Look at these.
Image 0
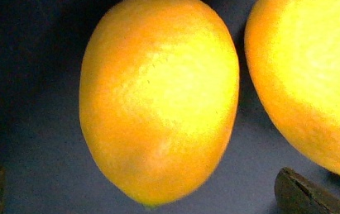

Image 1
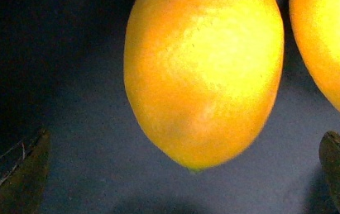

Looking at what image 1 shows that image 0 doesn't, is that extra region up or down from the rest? down
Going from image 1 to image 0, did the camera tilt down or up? up
